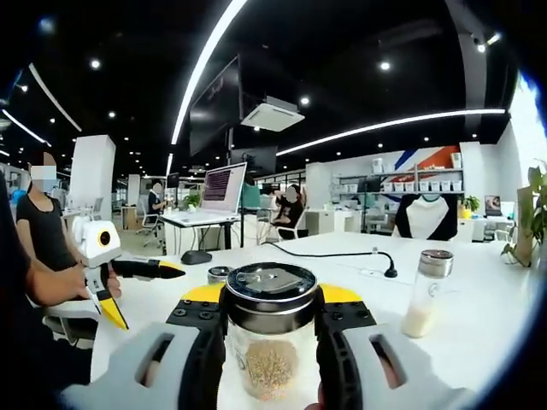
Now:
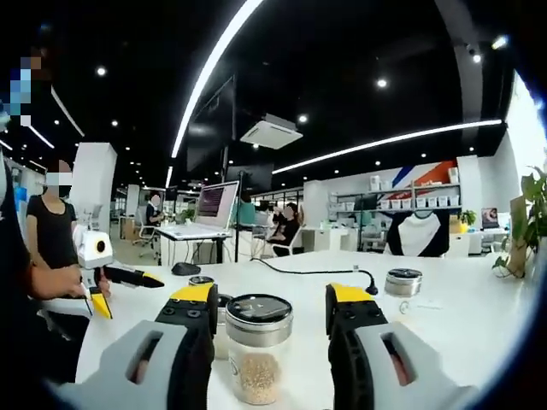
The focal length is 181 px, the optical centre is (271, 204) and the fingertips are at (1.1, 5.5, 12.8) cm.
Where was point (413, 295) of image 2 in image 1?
[445, 276]
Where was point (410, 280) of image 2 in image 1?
[444, 261]
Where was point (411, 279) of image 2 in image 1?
[444, 260]
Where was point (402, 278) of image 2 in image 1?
[437, 259]
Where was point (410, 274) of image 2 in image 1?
[443, 255]
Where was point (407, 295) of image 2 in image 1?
[441, 277]
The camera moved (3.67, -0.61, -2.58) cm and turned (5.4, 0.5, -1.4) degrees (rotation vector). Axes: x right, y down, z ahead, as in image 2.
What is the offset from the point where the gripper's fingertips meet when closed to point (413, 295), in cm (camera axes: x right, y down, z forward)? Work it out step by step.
Match in image 1: (445, 276)
Lens distortion: too large to triangulate
Depth ≈ 14.4 cm
Right of the camera ≈ 16.7 cm
Down from the camera ≈ 10.7 cm
From the fingertips = (right, down, depth) - fingertips = (16.7, 10.7, 14.4) - (1.1, 5.5, 12.8) = (15.6, 5.2, 1.6) cm
Is that point where the fingertips would close? no
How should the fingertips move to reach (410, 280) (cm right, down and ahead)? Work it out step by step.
Match in image 1: (444, 261)
Lens distortion: too large to triangulate
Depth ≈ 14.9 cm
Right of the camera ≈ 16.1 cm
Down from the camera ≈ 8.8 cm
From the fingertips = (right, down, depth) - fingertips = (16.1, 8.8, 14.9) - (1.1, 5.5, 12.8) = (15.0, 3.3, 2.1) cm
Is that point where the fingertips would close? no
